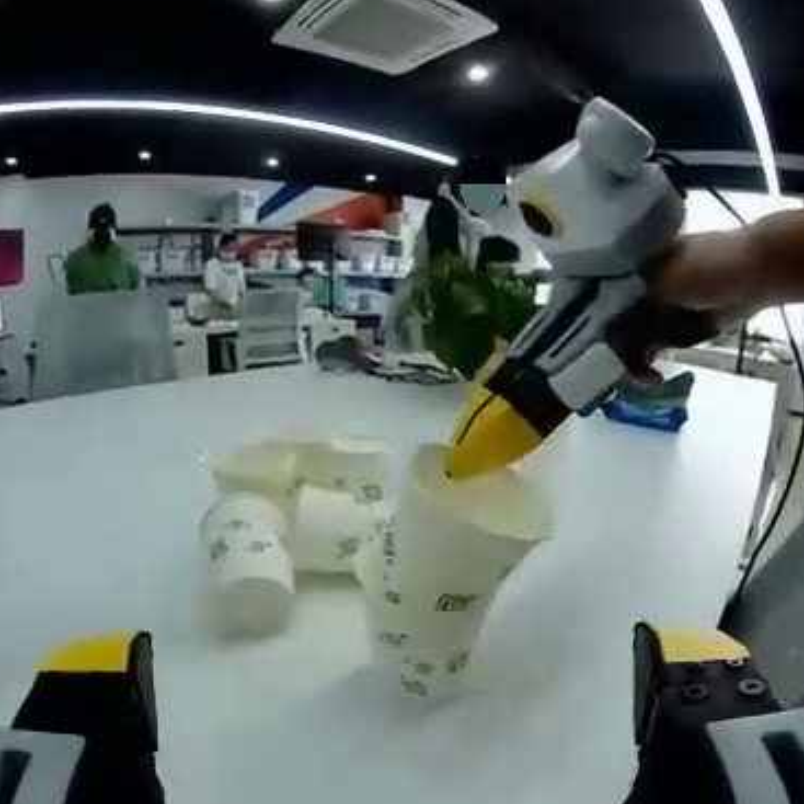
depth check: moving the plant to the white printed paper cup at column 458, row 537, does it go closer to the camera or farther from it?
closer

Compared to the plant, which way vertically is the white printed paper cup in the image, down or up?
down

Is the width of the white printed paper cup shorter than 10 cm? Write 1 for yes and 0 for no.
1

